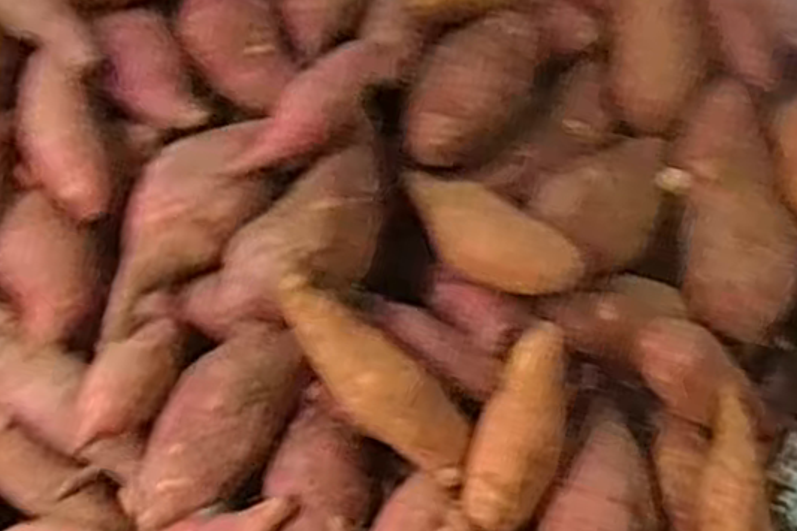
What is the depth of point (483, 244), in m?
0.660
